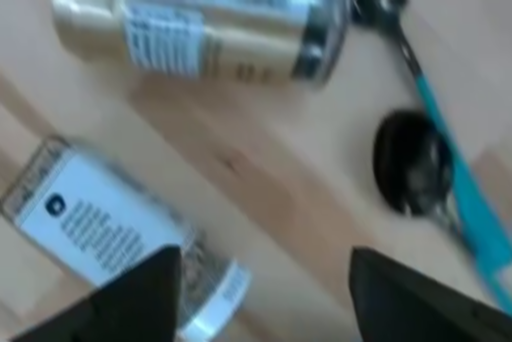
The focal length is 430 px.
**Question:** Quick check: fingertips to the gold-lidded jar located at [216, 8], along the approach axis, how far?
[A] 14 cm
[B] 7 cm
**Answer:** B

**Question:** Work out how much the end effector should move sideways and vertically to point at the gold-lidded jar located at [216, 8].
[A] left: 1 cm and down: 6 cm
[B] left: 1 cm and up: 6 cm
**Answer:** B

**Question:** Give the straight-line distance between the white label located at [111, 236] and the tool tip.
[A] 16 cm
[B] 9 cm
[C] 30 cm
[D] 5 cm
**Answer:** B

